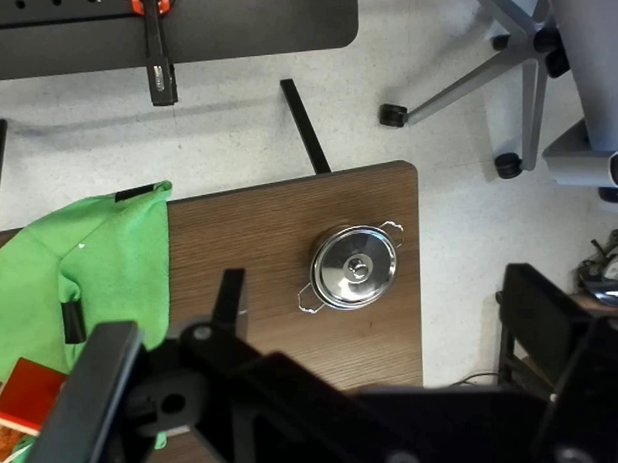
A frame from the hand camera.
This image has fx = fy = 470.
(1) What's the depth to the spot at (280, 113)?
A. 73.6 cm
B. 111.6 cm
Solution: B
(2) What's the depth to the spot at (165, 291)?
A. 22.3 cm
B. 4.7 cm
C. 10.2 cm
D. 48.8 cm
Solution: D
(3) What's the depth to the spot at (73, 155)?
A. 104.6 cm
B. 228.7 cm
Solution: A
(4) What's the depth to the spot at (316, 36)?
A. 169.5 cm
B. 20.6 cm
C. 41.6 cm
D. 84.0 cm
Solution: C
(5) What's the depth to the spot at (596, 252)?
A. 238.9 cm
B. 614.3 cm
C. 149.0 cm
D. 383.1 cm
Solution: C
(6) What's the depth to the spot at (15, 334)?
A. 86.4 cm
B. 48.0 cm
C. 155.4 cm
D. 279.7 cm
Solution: B
